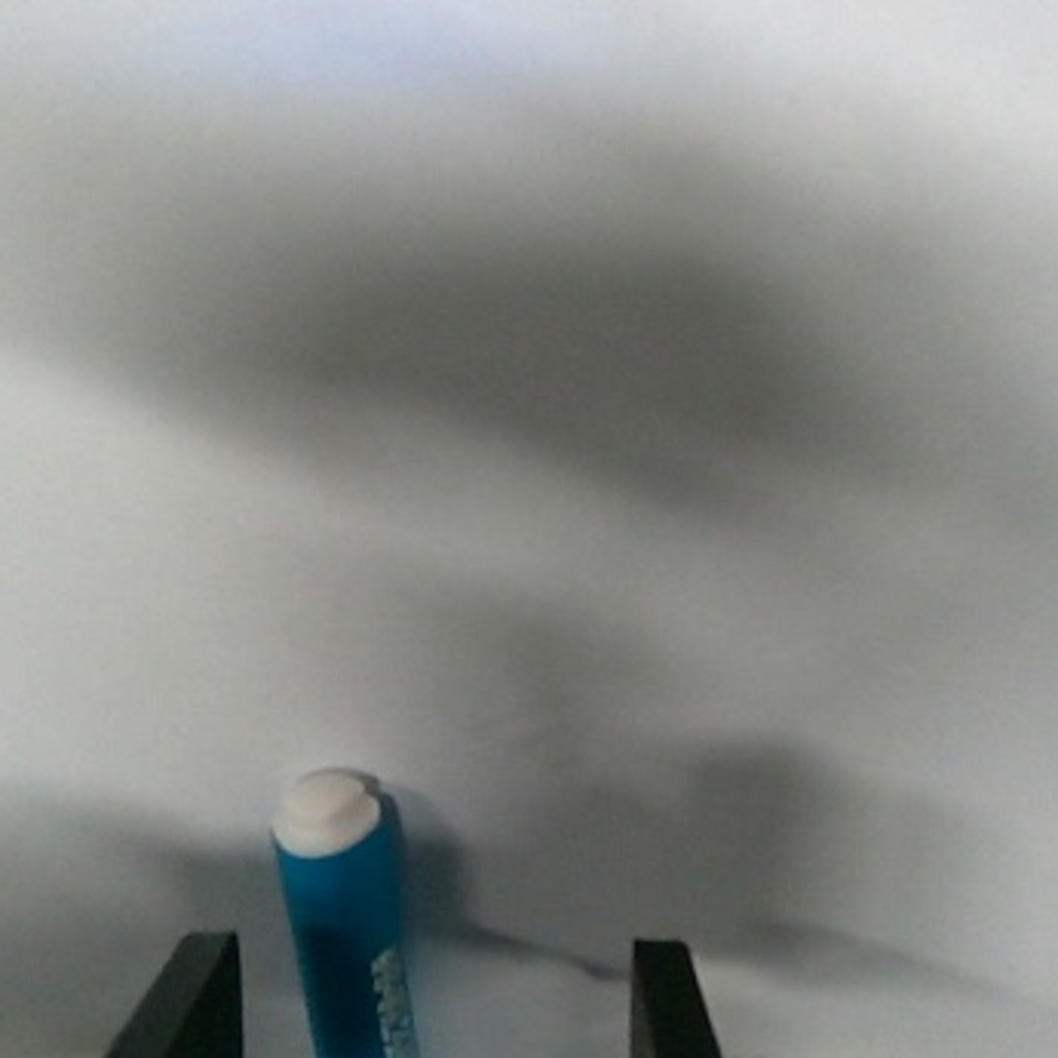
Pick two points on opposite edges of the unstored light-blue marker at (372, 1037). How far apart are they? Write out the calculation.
True size ~ 1.4 cm
Endpoints: (314, 1044), (415, 1033)
Size in the image = sqrt((415 - 314)**2 + (1044 - 1033)**2) = 102 px
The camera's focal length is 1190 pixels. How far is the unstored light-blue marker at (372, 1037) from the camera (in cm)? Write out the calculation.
Distance from the camera = focal length * true size / size in the image = 1190 * 1.4 / 102 = 16.3 cm
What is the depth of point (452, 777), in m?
0.170
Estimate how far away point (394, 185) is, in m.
0.144
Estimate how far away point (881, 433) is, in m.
0.150
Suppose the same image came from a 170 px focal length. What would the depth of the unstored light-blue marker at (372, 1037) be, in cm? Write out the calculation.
Distance from the camera = focal length * true size / size in the image = 170 * 1.4 / 102 = 2.3 cm
